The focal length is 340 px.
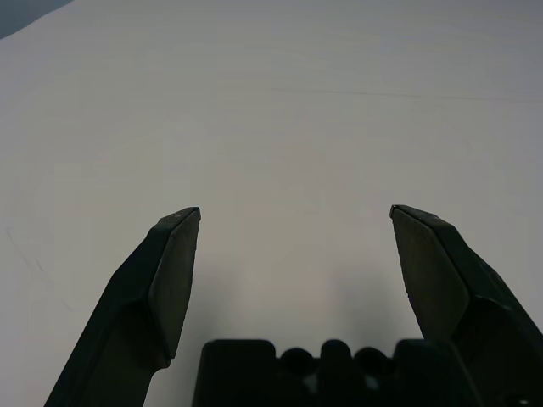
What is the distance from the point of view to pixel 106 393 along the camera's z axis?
0.066 meters

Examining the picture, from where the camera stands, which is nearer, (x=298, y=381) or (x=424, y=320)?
(x=298, y=381)

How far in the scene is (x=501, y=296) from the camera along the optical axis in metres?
0.071

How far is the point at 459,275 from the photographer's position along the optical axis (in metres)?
0.078

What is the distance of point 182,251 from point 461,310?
0.252 ft

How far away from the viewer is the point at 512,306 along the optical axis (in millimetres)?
69

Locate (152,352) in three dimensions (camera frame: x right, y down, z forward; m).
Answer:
(-0.031, 0.038, 0.086)

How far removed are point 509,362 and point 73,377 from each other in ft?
0.277

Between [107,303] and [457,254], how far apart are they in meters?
0.085

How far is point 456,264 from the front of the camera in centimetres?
8.1

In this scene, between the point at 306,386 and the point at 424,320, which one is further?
the point at 424,320

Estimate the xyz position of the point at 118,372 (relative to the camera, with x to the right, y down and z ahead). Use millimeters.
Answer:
(-33, 36, 71)

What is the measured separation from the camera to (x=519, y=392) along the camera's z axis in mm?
65

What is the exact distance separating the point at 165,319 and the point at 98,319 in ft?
0.058

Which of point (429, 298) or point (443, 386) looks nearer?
point (443, 386)

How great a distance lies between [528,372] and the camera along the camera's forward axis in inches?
2.51

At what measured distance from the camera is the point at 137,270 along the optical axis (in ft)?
0.273

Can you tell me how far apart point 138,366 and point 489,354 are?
8.0 cm

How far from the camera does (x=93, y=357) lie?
6.4 cm

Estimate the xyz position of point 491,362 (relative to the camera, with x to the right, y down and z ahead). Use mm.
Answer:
(48, 34, 73)

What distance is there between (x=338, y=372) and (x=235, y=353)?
18 mm
